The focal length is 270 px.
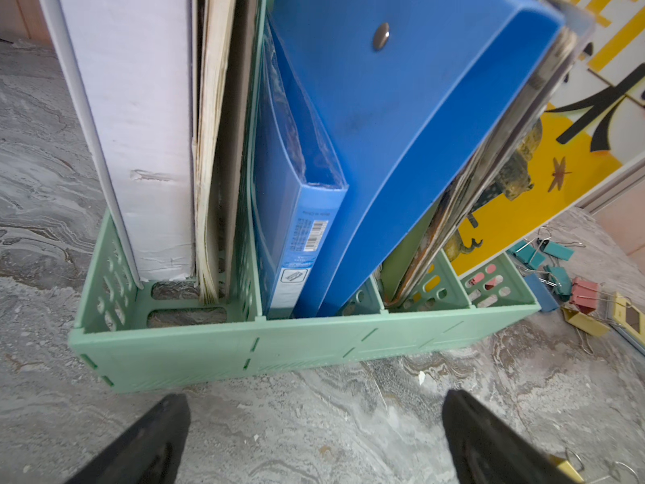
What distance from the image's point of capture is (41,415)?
15.4cm

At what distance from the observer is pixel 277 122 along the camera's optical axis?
11.6cm

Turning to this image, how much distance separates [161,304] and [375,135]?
0.654 feet

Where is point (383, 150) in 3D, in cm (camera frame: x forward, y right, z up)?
(9.6, 2.1, 3.0)

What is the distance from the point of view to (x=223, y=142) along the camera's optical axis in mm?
123

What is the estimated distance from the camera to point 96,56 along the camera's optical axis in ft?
0.325

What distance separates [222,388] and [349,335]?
10.1cm

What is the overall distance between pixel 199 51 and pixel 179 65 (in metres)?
0.012

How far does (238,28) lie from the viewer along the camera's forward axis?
3.61 inches

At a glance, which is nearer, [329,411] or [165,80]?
[165,80]

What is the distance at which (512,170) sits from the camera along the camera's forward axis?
24.0cm

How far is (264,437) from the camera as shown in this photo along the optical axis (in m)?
0.186

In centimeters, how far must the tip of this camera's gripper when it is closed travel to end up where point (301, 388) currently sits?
13.2

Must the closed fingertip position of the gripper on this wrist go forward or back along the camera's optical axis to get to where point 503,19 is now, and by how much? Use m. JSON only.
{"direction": "back", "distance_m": 0.029}

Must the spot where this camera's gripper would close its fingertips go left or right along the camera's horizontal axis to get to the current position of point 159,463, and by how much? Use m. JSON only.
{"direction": "left", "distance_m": 0.044}

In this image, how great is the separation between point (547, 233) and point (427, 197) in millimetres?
543

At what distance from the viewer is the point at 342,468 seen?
19.1cm

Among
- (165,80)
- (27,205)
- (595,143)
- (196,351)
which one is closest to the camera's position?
(165,80)

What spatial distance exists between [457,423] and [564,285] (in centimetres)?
45.1

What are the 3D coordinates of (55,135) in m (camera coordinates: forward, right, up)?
(0.270, -0.272, 0.101)

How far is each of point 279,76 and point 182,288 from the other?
0.565ft

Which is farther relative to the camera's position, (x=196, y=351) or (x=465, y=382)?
(x=465, y=382)

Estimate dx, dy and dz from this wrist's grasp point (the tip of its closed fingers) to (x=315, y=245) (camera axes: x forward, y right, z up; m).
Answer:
(0.032, -0.001, 0.051)

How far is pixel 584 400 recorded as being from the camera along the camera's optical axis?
1.016ft

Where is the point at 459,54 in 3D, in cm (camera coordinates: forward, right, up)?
(7.4, 3.6, 4.6)

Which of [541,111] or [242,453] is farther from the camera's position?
[242,453]

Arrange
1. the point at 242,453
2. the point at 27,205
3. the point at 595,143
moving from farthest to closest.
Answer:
the point at 27,205 → the point at 595,143 → the point at 242,453
